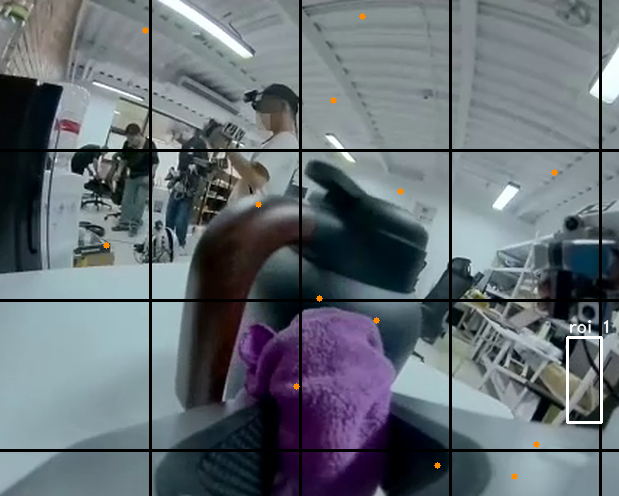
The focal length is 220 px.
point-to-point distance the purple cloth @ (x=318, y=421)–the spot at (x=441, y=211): 5.12 meters
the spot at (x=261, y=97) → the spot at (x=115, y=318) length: 1.13 meters
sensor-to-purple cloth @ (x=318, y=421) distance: 0.06 meters
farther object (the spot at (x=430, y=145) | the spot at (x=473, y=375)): the spot at (x=430, y=145)
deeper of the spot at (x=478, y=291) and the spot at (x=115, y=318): the spot at (x=478, y=291)
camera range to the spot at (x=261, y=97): 0.99 meters
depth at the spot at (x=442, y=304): 1.69 meters
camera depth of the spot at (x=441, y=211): 4.29 meters
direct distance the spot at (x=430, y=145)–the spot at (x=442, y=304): 3.03 meters
